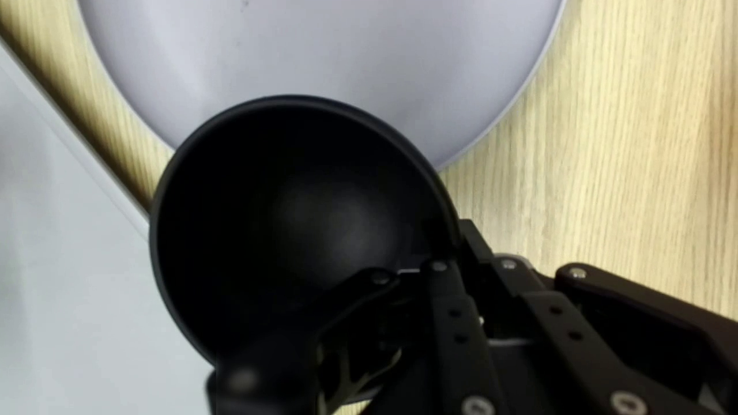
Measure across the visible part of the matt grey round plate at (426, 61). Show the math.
True size ≈ 22.9 cm
Opposite edges: (115, 84), (524, 84)
Size in pixels = 524 - 115 = 409 px
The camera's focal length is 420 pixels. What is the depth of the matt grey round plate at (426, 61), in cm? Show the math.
Distance = focal length × true size / size in pixels = 420 × 22.9 / 409 = 23.5 cm
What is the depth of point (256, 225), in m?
0.206
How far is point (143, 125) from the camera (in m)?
0.257
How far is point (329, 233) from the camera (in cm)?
21.0
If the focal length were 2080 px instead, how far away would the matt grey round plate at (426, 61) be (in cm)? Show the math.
Distance = focal length × true size / size in pixels = 2080 × 22.9 / 409 = 116.5 cm
